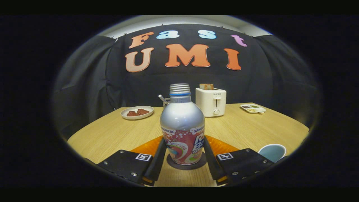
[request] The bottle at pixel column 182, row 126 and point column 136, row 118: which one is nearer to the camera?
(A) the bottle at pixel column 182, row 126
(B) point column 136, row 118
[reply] (A) the bottle at pixel column 182, row 126
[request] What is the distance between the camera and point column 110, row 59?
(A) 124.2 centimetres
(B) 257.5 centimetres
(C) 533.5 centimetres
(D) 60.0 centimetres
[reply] (D) 60.0 centimetres
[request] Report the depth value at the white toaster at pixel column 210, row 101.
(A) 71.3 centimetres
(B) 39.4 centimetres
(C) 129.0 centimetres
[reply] (B) 39.4 centimetres
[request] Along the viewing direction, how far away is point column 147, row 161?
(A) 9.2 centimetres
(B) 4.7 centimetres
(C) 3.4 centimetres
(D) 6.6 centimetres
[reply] (D) 6.6 centimetres
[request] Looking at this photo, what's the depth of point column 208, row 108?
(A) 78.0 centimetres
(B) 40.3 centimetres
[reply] (B) 40.3 centimetres
